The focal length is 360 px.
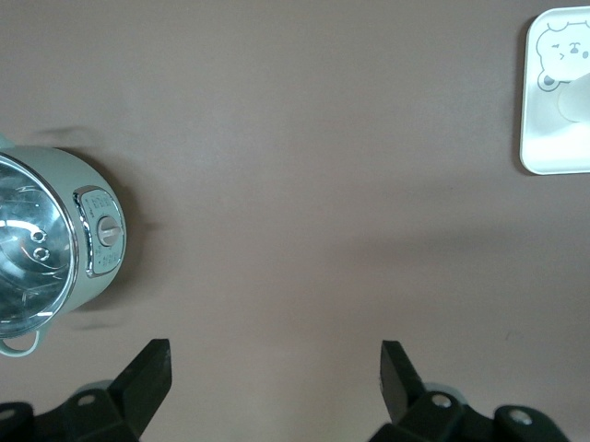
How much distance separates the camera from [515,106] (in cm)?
50.9

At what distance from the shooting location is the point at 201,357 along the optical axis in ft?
1.957

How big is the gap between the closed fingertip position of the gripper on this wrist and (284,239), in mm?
394

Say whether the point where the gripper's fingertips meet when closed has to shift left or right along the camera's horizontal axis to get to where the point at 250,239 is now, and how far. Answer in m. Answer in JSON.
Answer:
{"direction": "left", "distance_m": 0.064}

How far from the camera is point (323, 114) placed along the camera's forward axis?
521 mm

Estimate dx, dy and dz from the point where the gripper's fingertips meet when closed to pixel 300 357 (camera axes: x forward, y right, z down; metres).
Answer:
(0.426, 0.014, 0.157)

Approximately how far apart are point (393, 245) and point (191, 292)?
33.0 centimetres

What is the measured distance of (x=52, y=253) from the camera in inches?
20.51

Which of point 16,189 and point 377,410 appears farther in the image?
point 377,410

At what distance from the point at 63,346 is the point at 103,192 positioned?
304mm

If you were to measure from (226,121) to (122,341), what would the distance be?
40.3 centimetres

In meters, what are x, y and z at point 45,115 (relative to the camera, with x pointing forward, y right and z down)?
(0.537, -0.382, -0.166)

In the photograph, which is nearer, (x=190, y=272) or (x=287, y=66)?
(x=287, y=66)

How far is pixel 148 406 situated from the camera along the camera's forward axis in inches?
5.16

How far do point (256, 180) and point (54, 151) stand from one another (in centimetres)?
28.5

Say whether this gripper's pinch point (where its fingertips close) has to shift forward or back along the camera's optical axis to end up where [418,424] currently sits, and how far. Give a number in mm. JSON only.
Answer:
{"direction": "back", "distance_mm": 71}

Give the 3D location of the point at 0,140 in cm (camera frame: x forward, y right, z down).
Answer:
(43.1, -36.1, -10.3)

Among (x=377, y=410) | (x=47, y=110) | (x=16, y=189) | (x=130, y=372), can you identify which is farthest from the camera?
(x=377, y=410)

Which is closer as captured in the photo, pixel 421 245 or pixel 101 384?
pixel 421 245

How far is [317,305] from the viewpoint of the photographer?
57.2 centimetres

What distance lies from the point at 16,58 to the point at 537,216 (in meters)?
0.813

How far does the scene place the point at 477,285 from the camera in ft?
1.829

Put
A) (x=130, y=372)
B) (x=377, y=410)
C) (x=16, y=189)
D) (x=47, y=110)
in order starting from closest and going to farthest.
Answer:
(x=130, y=372), (x=16, y=189), (x=47, y=110), (x=377, y=410)

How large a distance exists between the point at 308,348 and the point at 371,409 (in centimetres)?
15.4

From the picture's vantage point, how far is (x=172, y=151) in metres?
0.539

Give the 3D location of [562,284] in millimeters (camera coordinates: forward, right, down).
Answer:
(552, 413, 94)

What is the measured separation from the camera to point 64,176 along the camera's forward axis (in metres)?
0.449
